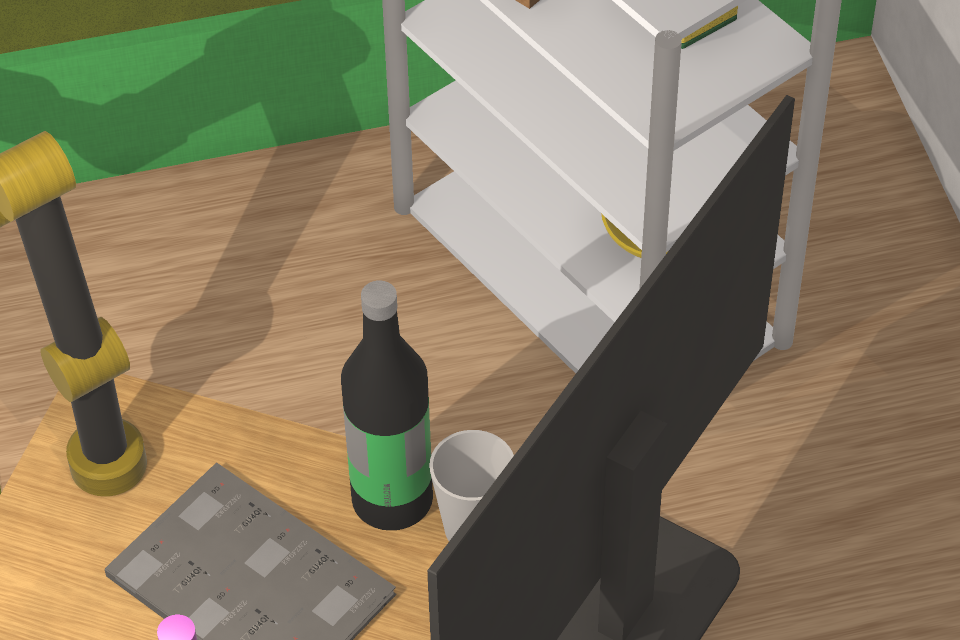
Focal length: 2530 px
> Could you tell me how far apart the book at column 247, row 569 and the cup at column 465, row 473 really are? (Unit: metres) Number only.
0.22
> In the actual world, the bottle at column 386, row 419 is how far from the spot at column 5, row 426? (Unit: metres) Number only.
0.43
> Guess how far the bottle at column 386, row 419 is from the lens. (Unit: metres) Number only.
2.20
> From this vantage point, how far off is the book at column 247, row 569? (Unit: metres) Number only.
2.29
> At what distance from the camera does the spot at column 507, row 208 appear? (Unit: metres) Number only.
2.39
